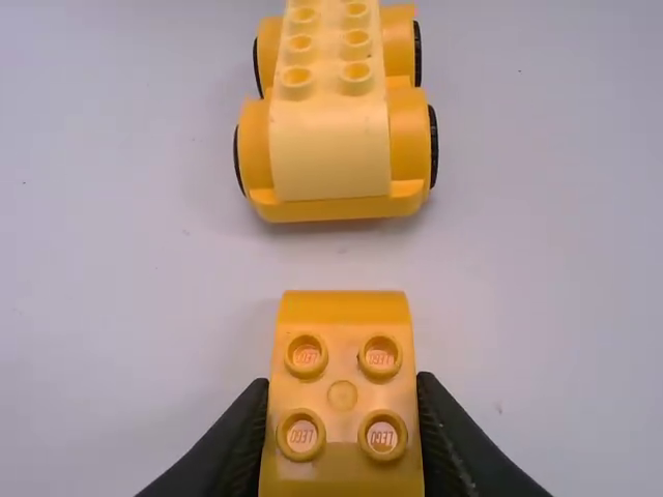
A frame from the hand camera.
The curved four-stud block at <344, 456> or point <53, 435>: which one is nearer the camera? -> The curved four-stud block at <344, 456>.
